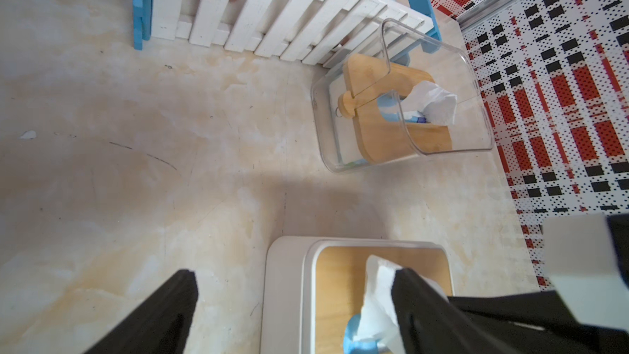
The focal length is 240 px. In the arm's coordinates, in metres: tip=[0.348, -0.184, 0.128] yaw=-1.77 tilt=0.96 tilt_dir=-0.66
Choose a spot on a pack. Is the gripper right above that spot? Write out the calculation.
Pack: at (357, 343)
Going straight down, the gripper lands at: (212, 264)
Gap right in the image ≈ 0.089 m
Gap up in the image ≈ -0.047 m
Image right, in the arm's axes = (cos(yaw), sin(yaw)) = (cos(-1.77), sin(-1.77)) = (-0.198, -0.980)
Image up, in the arm's axes = (-sin(yaw), cos(yaw)) = (0.980, -0.198)
Move = gap right × image right + gap up × image up = 0.089 × (-0.198, -0.980) + (-0.047) × (0.980, -0.198) = (-0.064, -0.078) m
Target = tip + move = (0.348, -0.184) + (-0.064, -0.078) = (0.284, -0.262) m
Length of the move = √((-0.064)² + (-0.078)²) = 0.101 m
Lined up (within 0.02 m)? 0.101 ≥ 0.02, so no
